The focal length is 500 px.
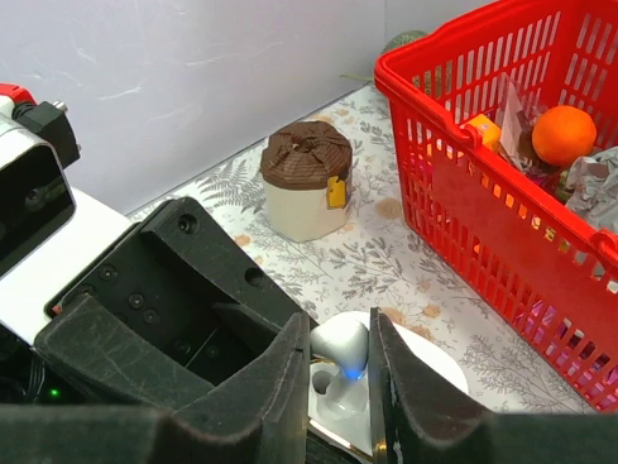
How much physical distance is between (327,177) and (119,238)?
418 millimetres

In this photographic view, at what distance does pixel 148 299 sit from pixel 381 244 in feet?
1.63

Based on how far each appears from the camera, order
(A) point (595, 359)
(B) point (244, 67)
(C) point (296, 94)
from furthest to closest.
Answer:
1. (C) point (296, 94)
2. (B) point (244, 67)
3. (A) point (595, 359)

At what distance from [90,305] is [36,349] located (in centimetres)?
2.0

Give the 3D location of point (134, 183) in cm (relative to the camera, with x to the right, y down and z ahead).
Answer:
(-26.8, -7.3, 79.3)

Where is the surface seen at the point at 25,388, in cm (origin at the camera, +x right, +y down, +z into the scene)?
(-15.0, 8.4, 26.9)

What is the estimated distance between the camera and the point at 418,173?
557 mm

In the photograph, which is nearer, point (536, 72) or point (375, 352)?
point (375, 352)

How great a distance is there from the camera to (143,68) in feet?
2.28

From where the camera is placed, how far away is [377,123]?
827 millimetres

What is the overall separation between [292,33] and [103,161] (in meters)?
0.35

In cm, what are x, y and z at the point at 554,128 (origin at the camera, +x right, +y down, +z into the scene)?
(30.5, -12.9, 60.3)

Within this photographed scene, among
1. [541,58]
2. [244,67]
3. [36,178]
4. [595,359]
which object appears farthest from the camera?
[244,67]

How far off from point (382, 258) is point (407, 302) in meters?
0.07

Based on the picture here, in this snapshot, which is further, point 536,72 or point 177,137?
point 177,137

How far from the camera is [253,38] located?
0.77 meters

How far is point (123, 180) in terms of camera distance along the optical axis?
77.6 centimetres

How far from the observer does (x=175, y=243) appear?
18.7 cm

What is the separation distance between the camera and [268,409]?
77 millimetres

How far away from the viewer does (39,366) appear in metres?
0.27

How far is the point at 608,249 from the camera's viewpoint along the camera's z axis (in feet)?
1.08

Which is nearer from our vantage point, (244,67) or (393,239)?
(393,239)

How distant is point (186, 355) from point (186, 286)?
0.090 ft
